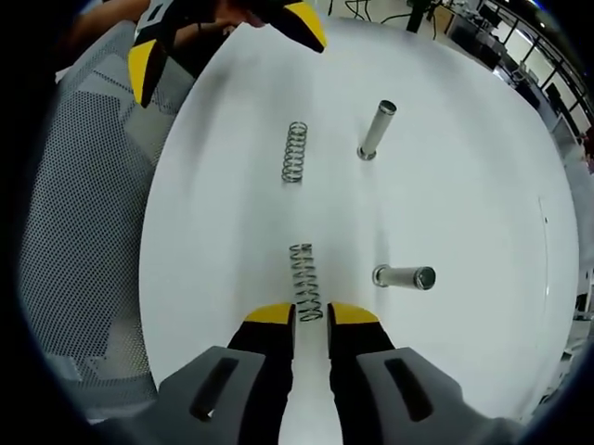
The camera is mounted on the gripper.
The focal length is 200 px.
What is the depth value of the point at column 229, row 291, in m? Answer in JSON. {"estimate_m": 0.127}
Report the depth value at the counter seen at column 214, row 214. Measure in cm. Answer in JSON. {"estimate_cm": 14.2}
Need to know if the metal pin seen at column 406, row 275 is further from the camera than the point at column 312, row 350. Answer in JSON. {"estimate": false}
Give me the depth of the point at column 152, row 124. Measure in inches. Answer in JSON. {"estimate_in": 6.8}
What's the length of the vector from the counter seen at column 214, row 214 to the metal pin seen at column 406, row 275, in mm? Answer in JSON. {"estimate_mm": 137}
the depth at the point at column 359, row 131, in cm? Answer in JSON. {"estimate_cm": 16.2}
